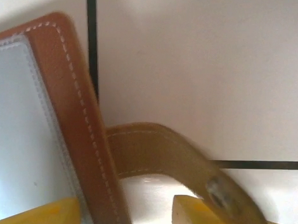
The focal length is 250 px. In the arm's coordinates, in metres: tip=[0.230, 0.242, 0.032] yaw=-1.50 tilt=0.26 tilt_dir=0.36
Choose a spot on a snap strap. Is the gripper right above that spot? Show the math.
Snap strap: pixel (184, 156)
Spot straight below the gripper: (126, 202)
Offset right in the picture ≈ 0.023 m
Offset up in the picture ≈ 0.016 m
Picture right, in the arm's axes = (cos(yaw), sin(yaw)) = (cos(-1.50), sin(-1.50)) = (0.071, -0.997)
Picture up, in the arm's axes = (-sin(yaw), cos(yaw)) = (0.997, 0.071)
Move = offset right × picture right + offset up × picture up = 0.023 × (0.071, -0.997) + 0.016 × (0.997, 0.071) = (0.018, -0.022) m
Target = tip + move = (0.230, 0.242) + (0.018, -0.022) = (0.248, 0.220) m
Distance to move = √(0.018² + (-0.022)²) = 0.028 m
Lined up (within 0.02 m)? 0.028 ≥ 0.02, so no
